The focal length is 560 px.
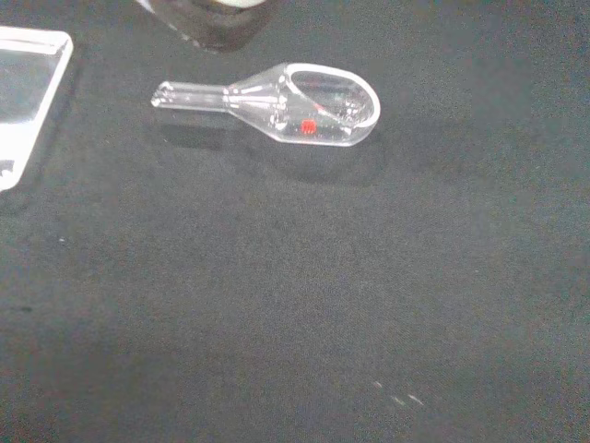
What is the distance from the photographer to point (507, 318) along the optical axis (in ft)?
0.78

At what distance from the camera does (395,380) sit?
219 millimetres

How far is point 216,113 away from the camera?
28.7 cm

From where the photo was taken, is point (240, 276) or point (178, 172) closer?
point (240, 276)

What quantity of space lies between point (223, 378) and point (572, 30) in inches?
11.34

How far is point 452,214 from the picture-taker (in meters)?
0.26

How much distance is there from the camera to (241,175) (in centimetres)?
26.7

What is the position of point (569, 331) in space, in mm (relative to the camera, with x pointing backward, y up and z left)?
(-235, -45, -112)

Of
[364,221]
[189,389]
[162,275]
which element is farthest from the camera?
[364,221]

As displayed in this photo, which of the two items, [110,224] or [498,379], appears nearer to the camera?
[498,379]

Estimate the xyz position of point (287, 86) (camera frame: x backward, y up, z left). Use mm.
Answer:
(-280, 68, 5)

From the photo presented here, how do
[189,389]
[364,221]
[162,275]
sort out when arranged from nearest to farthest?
[189,389] < [162,275] < [364,221]

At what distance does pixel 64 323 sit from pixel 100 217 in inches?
1.97

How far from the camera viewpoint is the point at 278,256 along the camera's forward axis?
0.24m

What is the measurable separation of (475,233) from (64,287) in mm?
179

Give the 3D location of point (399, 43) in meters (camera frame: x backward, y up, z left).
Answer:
(-0.324, 0.102, -0.058)

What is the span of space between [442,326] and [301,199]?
0.08 m

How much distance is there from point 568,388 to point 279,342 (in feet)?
0.37

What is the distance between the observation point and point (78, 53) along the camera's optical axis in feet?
1.00

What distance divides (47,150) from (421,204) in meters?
0.18

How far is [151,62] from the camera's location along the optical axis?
30.4 centimetres

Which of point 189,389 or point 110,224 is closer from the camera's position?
point 189,389

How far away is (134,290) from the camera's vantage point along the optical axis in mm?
232
